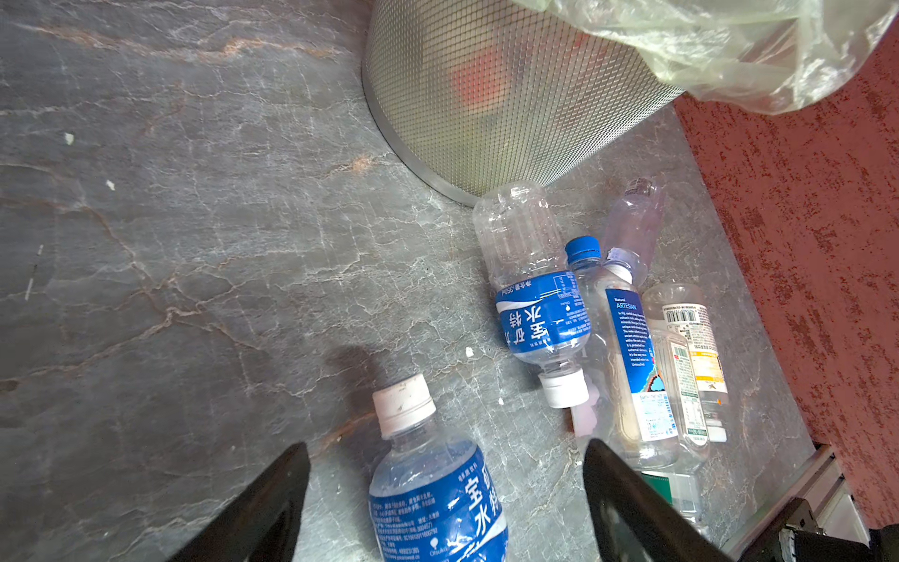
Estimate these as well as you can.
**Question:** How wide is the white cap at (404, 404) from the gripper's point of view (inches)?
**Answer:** 1 inch

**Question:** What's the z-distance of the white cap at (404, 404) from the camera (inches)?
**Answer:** 6 inches

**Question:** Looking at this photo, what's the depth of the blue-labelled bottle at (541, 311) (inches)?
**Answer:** 9 inches

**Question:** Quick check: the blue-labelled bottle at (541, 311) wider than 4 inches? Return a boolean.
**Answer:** false

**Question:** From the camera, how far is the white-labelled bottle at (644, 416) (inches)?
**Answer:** 9 inches

